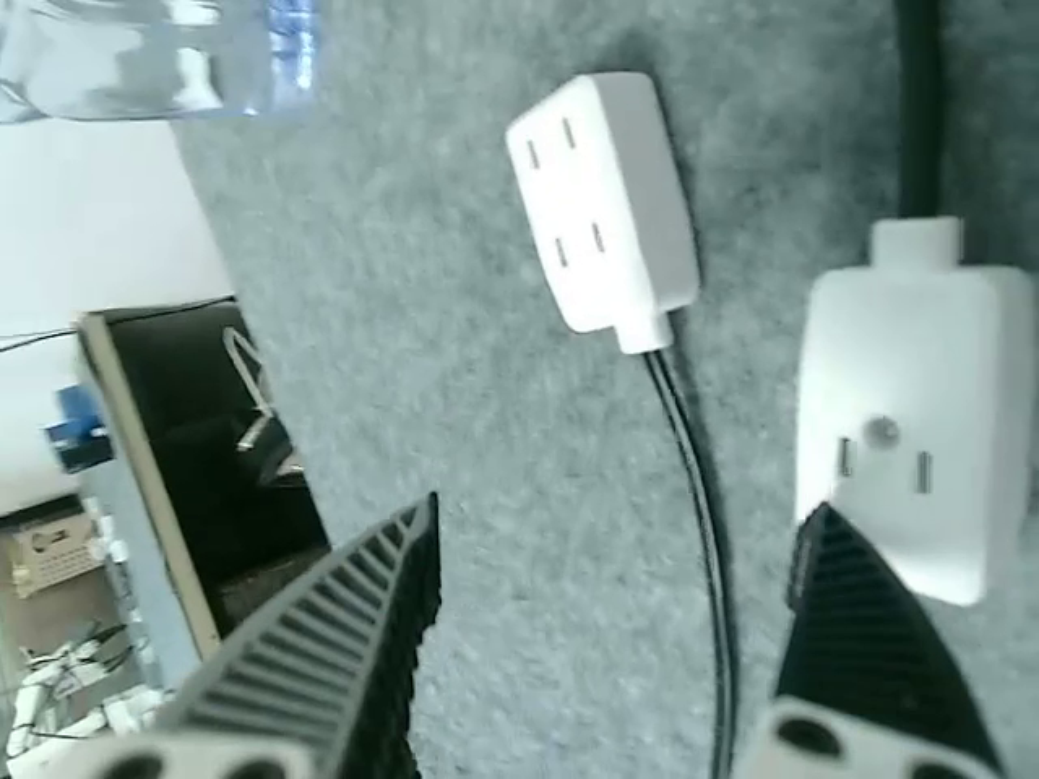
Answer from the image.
### Give me the signed offset of the larger white outlet from the camera along each of the axes x right, y down, z forward, in metres.
(0.064, 0.005, 0.119)

